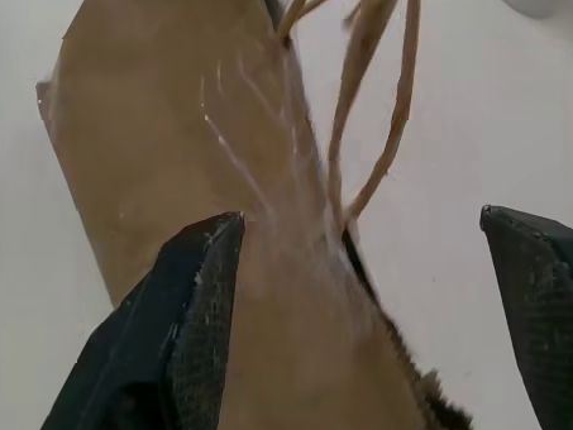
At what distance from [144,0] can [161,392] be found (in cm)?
16.0

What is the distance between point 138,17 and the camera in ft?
0.598

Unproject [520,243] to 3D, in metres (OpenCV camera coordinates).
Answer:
(0.040, 0.005, 0.084)

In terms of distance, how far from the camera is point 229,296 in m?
0.092

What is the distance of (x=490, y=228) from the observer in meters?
0.098

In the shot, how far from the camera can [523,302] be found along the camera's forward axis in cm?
8.4

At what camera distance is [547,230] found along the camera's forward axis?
79 mm

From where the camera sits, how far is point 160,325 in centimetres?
6.7

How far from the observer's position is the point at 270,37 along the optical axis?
0.158 meters

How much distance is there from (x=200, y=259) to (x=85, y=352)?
2.0cm

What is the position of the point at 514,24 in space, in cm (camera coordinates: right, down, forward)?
(21.7, -18.1, 45.1)

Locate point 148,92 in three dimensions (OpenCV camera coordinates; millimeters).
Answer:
(-51, -45, 183)

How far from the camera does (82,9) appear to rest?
0.632 ft

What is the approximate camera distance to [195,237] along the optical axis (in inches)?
3.31
